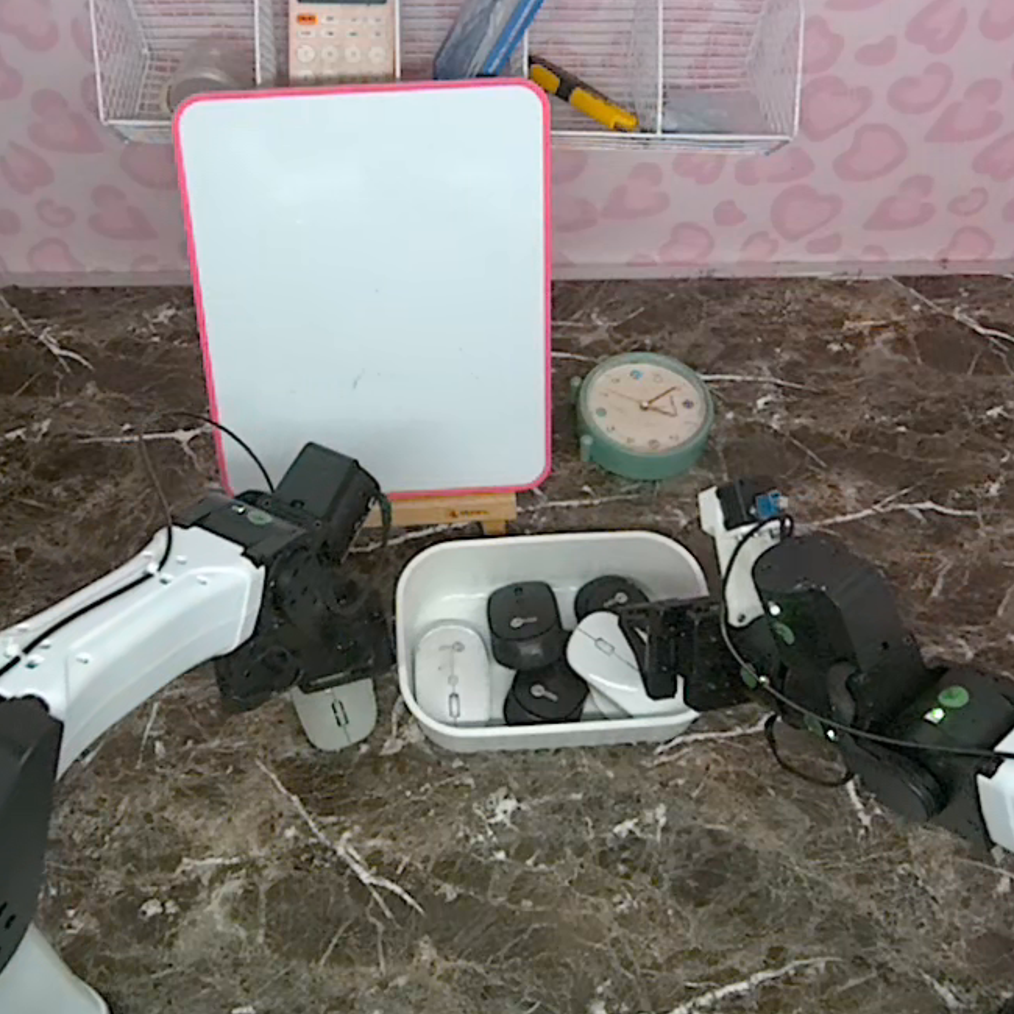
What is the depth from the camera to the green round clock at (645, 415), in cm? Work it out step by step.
Edge pixels: (645, 351), (645, 479)
Actual size ≈ 12.6 cm
Size in pixels = 479 − 351 = 128 px
Focal length ≈ 1170 px
Distance = focal length × actual size ÷ size in pixels = 1170 × 12.6 ÷ 128 = 115.2 cm
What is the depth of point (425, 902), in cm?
83.9
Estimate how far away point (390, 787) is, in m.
0.89
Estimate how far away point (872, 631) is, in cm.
63.5
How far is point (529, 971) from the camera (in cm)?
80.9
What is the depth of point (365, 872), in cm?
85.0
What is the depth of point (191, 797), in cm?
88.7
